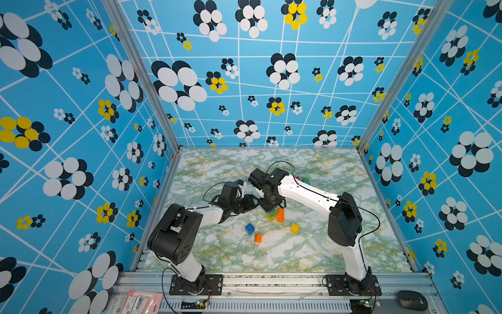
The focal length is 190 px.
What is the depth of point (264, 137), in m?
1.22
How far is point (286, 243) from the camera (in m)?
0.86
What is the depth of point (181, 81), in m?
0.94
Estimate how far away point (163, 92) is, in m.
0.98
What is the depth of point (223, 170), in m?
1.12
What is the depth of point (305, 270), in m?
0.79
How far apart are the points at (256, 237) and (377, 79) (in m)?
0.94
